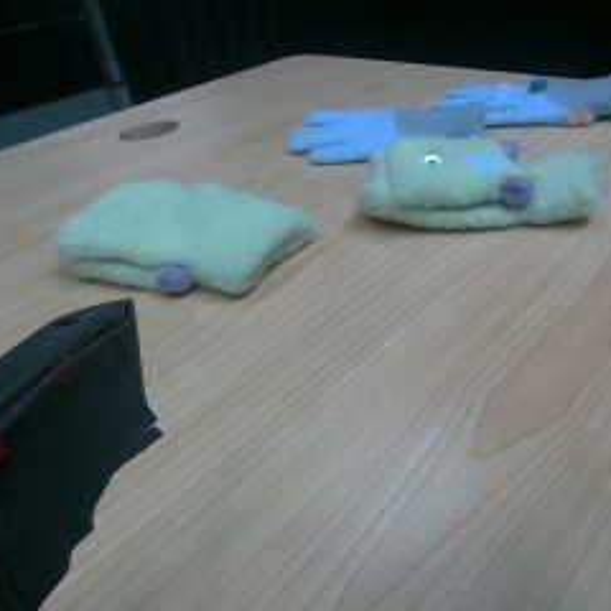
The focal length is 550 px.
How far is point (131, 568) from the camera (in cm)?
14.2
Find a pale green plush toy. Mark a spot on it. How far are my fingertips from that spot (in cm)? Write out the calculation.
Where the fingertips would meet: pixel (400, 342), depth ≈ 11.4 cm
Pale green plush toy: pixel (449, 184), depth ≈ 26.0 cm
Ahead = object depth - fingertip depth = 26.0 - 11.4 = 14.6 cm
Right of the fingertips ≈ 3.5 cm
Down from the fingertips ≈ -6.5 cm
Straight-line distance = √(ahead² + right² + down²) = √(14.6² + 3.5² + (-6.5)²) = 16.4 cm
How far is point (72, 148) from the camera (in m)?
0.439
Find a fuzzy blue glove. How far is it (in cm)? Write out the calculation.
Pixel: (344, 133)
Edges: (290, 138), (481, 128)
Size in pixels = √((481 - 290)² + (138 - 128)²) = 191 px
Actual size ≈ 12.8 cm
Depth = focal length · actual size / size in pixels = 550 · 12.8 / 191 = 36.9 cm
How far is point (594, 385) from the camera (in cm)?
17.7
